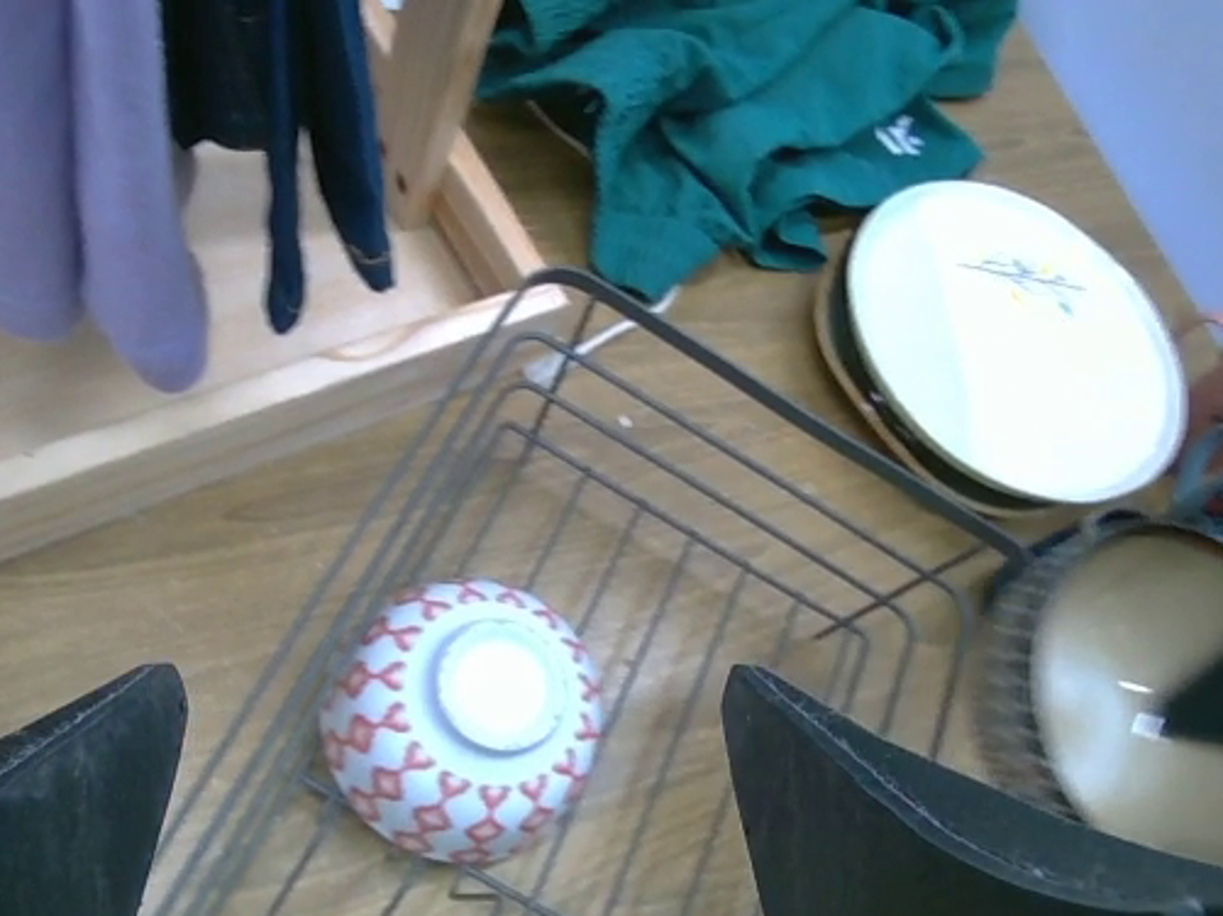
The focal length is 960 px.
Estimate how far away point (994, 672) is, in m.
0.288
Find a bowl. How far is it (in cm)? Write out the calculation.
Pixel: (462, 716)
Edges: (375, 830), (556, 612)
Size in the image = sqrt((556 - 375)^2 + (830 - 612)^2) = 283 px
True size ≈ 10.9 cm
Distance from the camera = focal length * true size / size in the image = 960 * 10.9 / 283 = 37.0 cm
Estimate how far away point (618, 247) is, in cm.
52.6
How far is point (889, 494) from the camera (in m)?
0.536
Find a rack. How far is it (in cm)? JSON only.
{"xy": [76, 448], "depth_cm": 36.6}
